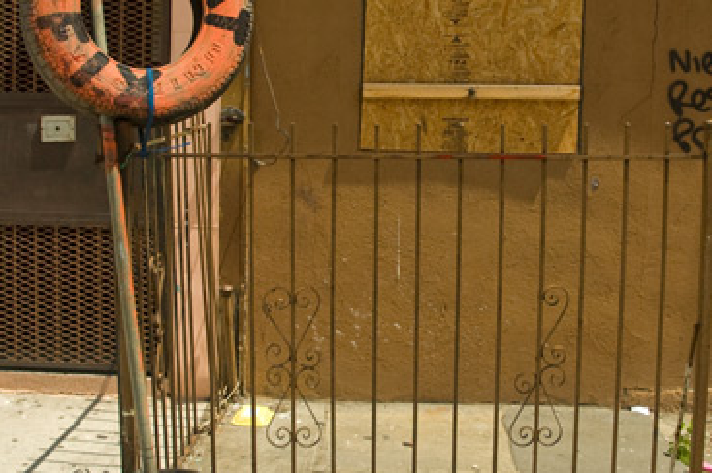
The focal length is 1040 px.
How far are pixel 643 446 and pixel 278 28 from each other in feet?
10.5

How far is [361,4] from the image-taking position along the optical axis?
6129 mm

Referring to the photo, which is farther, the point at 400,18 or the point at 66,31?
the point at 400,18

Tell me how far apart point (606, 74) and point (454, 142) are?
1.01 metres

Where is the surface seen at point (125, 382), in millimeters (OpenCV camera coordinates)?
(-910, 577, 4169)

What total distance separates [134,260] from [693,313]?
337 centimetres

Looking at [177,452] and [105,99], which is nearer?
[105,99]

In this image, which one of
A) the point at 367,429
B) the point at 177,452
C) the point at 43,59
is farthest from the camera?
the point at 367,429

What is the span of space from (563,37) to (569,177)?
2.74 ft

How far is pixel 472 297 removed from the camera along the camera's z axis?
6278mm

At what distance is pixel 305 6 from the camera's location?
6.15 metres

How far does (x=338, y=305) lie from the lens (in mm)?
6323

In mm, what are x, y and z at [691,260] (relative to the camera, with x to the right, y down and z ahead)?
(2054, 148, 6297)

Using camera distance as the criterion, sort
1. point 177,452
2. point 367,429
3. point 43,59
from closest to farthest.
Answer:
point 43,59 < point 177,452 < point 367,429

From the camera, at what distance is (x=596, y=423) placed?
6.12m

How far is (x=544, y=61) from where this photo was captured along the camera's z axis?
242 inches

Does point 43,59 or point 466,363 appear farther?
point 466,363

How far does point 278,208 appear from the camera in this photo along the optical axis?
6282mm

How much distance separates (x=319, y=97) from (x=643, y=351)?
2.51 m

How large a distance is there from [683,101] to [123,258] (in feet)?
12.3

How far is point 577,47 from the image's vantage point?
6.13 metres

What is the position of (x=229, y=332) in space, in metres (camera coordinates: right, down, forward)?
(-0.74, 0.57, 6.20)

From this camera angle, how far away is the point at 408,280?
6.29 meters
